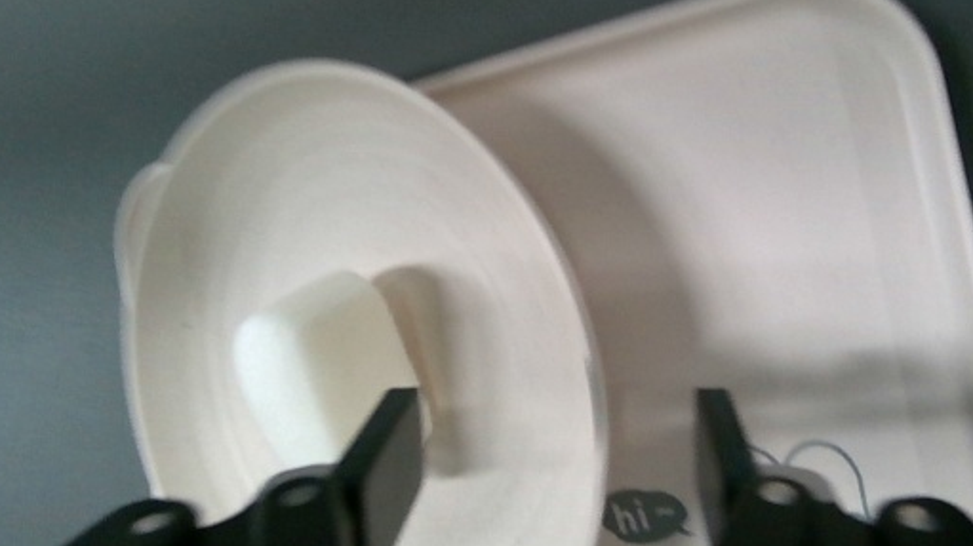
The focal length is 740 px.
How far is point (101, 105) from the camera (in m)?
0.318
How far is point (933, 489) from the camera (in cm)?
19.0
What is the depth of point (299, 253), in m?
0.268
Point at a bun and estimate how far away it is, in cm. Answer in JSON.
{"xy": [328, 351], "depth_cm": 21.7}
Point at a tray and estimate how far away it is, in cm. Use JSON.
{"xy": [796, 210], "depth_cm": 20.3}
